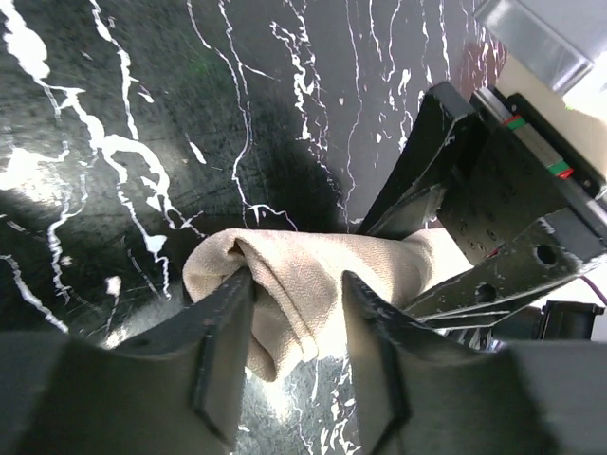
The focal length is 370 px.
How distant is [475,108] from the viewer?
0.514 ft

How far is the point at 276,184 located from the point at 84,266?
9.3 centimetres

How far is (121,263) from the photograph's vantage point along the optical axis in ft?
0.43

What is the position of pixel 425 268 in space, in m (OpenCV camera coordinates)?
(0.069, 0.022, 0.211)

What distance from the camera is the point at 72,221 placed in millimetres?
118

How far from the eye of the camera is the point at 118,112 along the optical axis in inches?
4.88

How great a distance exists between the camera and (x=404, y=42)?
261 mm

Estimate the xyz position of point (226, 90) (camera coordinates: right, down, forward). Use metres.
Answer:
(-0.033, -0.059, 0.155)

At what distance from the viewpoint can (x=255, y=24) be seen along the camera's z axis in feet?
0.53

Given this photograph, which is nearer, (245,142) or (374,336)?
(374,336)

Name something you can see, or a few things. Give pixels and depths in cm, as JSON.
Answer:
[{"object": "napkin", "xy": [303, 270], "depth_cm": 14.7}]

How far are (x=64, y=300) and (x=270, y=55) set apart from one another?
0.13 m

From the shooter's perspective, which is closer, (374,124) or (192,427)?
(192,427)

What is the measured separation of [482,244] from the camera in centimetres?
19.2

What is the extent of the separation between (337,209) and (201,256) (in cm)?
10.5

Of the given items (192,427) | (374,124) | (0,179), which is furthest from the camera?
(374,124)

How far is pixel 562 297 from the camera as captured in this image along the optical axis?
496 millimetres

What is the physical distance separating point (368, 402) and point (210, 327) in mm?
41
